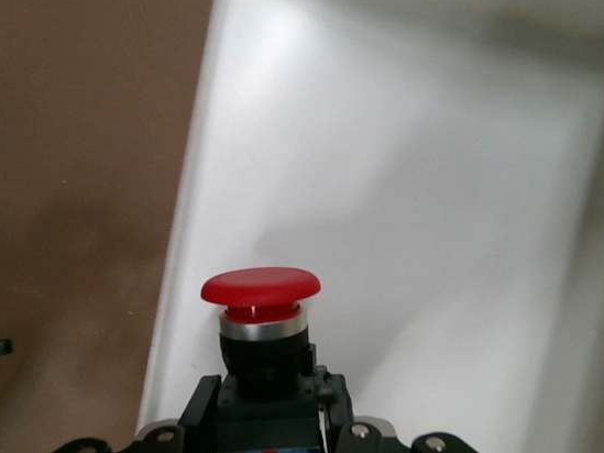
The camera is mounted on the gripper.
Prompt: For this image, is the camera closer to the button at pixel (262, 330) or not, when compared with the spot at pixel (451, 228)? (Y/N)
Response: Y.

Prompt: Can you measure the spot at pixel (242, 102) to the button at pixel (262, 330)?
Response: Roughly 19.3 cm.

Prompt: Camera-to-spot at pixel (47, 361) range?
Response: Roughly 32.3 cm.

